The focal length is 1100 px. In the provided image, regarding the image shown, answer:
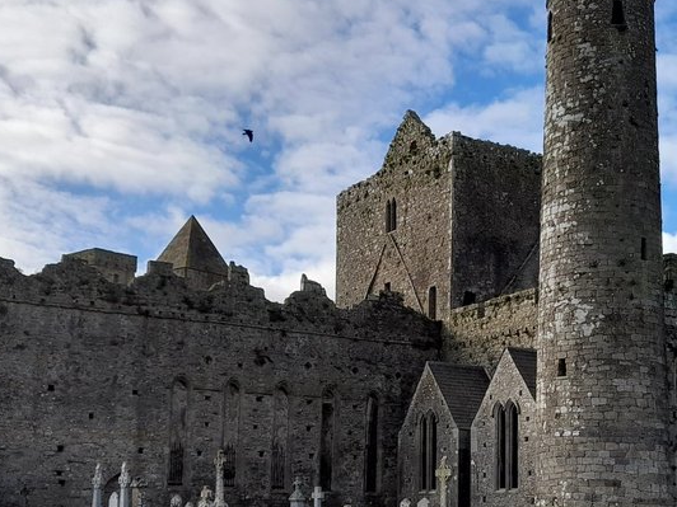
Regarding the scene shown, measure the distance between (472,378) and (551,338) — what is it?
803 centimetres

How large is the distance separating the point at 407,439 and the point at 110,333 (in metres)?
10.4

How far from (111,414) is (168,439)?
6.65 ft

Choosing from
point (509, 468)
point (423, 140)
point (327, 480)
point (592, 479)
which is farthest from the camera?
point (423, 140)

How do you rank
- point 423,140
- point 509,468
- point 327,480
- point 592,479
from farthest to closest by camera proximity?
point 423,140, point 327,480, point 509,468, point 592,479

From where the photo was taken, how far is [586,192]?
28623 mm

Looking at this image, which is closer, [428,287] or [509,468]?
[509,468]

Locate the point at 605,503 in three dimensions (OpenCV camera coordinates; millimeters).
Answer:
(6576, 6170, 26466)

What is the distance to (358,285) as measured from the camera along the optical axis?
48612 mm

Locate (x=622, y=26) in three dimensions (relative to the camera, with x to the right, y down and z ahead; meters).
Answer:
(7.60, -6.04, 29.70)

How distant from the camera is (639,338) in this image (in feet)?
90.4

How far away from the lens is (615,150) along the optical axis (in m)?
28.7

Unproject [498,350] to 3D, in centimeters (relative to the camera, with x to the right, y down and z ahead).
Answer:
(537, 325, 3667)

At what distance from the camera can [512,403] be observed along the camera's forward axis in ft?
105

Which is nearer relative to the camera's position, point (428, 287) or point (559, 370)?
point (559, 370)

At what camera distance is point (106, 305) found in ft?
117

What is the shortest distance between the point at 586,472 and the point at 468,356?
39.4ft

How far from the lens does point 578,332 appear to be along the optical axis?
28.0 m

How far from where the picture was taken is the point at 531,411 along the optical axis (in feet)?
101

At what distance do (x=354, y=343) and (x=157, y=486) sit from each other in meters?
8.92

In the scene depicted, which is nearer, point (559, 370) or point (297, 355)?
point (559, 370)

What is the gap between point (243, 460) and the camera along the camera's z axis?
36815 millimetres

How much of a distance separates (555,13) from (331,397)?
1549 centimetres
